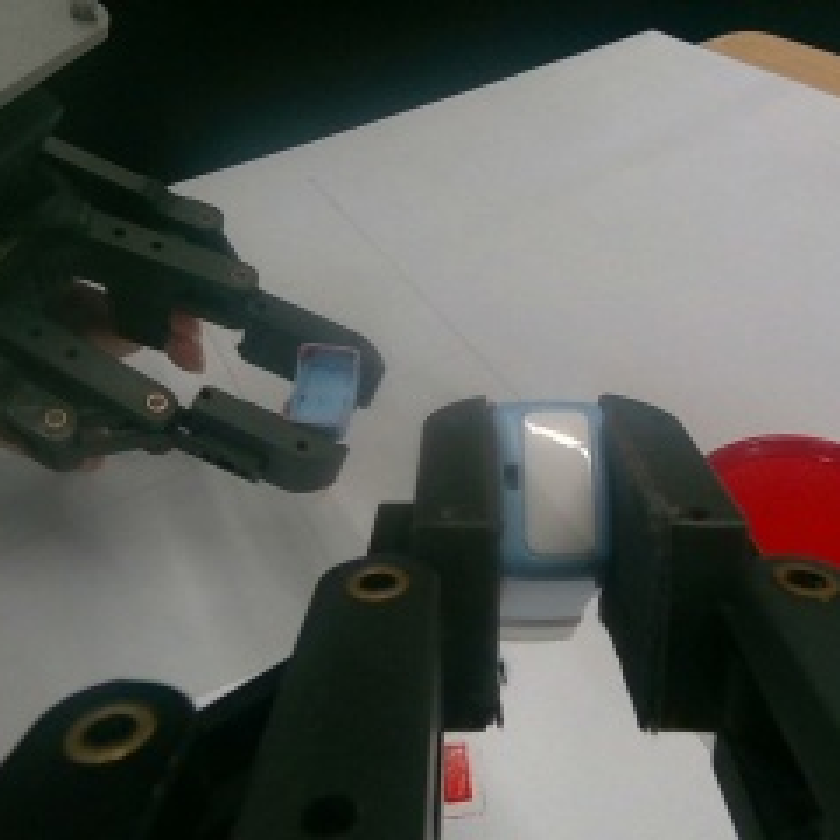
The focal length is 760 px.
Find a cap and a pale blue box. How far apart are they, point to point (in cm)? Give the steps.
Cap: at (323, 379), depth ≈ 20.3 cm
Pale blue box: at (547, 502), depth ≈ 9.2 cm
Gap in the image plane ≈ 5.4 cm
Depth gap = 20.3 − 9.2 = 11.1 cm
Distance = √(gap in the image plane² + depth gap²) = √(5.4² + 11.1²) = 12.3 cm
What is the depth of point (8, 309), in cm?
17.9
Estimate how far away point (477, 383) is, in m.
0.30
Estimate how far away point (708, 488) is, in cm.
8.0
